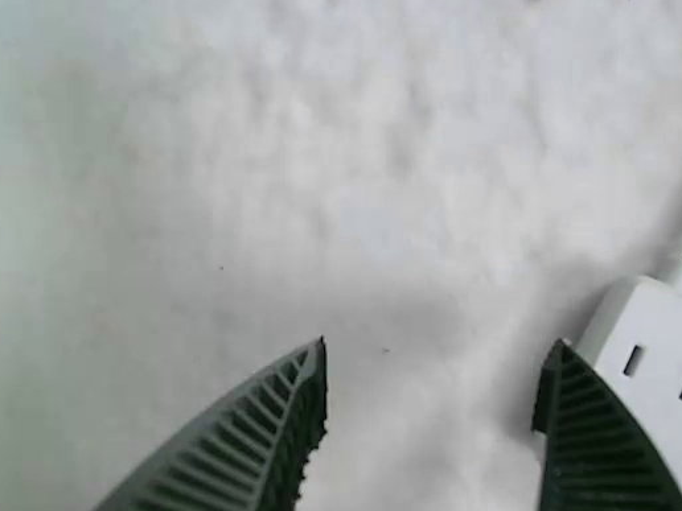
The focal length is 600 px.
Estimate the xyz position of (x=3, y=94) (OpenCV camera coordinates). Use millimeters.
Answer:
(-102, -49, 185)

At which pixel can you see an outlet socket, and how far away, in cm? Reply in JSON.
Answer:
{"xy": [661, 376], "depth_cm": 13.2}

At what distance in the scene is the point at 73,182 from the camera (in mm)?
178

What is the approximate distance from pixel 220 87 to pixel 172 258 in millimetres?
50

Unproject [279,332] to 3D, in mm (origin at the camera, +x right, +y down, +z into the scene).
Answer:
(-17, 21, 162)

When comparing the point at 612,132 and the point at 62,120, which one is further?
the point at 62,120

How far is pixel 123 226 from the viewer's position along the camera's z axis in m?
0.17

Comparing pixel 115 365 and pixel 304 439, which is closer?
pixel 304 439

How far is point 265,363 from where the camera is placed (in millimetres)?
163

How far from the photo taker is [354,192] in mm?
159

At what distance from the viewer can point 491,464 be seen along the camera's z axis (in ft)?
0.49

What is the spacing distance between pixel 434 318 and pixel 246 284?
0.05 metres

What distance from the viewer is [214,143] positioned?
0.17 m

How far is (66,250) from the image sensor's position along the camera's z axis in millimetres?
177

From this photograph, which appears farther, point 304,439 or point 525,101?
point 525,101

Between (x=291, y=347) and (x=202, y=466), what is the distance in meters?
0.07

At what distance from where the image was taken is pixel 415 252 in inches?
6.09

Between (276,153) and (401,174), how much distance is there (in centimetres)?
3.5
